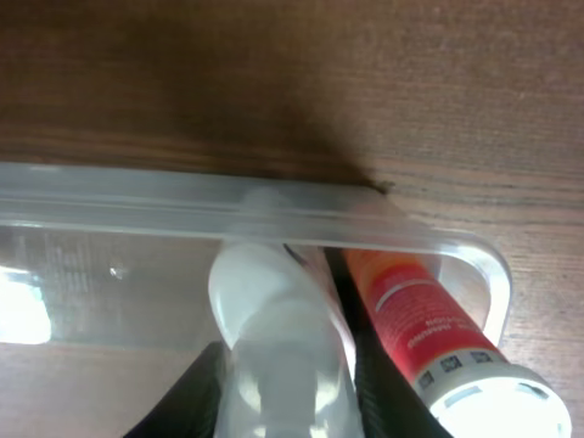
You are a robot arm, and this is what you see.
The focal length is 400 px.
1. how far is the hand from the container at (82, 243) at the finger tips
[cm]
17 cm
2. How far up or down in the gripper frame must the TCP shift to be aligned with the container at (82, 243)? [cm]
4 cm down
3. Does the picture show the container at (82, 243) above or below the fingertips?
above
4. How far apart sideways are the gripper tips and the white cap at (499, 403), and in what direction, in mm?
47 mm to the right
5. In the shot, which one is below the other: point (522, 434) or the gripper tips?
point (522, 434)
